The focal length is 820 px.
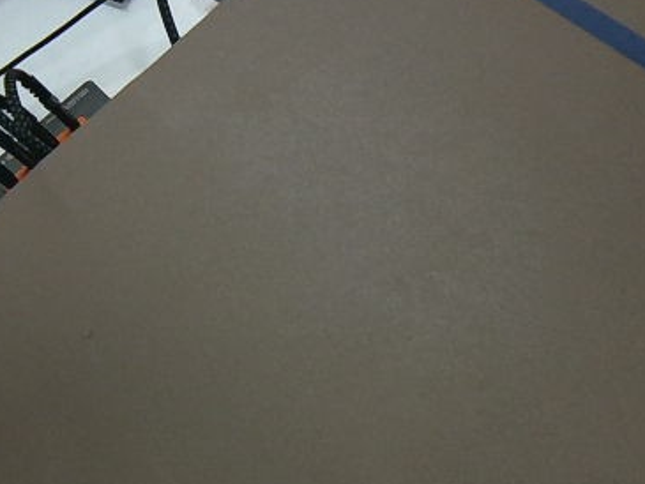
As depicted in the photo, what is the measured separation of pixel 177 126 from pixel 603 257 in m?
0.175

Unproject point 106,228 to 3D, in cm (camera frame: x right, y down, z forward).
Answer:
(-8.5, -0.5, 32.4)

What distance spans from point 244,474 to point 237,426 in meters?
0.016

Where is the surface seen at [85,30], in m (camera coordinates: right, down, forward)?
(-0.149, -0.133, 0.521)

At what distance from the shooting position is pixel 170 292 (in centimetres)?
30.4

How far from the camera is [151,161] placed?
33.2cm

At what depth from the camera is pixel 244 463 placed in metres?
0.270

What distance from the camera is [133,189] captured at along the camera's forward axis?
32.8 centimetres

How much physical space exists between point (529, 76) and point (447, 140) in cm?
3.9

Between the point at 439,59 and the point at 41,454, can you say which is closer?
the point at 41,454

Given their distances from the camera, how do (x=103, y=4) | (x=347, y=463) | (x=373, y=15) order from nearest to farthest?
1. (x=347, y=463)
2. (x=373, y=15)
3. (x=103, y=4)

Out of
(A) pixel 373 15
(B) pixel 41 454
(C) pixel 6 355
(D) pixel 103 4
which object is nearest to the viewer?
(B) pixel 41 454

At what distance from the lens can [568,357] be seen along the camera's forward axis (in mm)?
256

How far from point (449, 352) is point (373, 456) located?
0.042 meters

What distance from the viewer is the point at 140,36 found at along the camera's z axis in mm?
506

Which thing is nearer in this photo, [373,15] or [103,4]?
[373,15]

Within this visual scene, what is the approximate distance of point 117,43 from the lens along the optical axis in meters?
0.508

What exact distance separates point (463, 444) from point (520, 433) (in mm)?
18

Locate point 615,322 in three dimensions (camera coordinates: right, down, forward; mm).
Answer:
(93, 26, 256)

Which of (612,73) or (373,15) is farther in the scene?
(373,15)

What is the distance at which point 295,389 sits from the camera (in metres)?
0.276

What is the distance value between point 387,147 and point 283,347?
0.084 m

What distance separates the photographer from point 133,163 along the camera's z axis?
33.4 cm
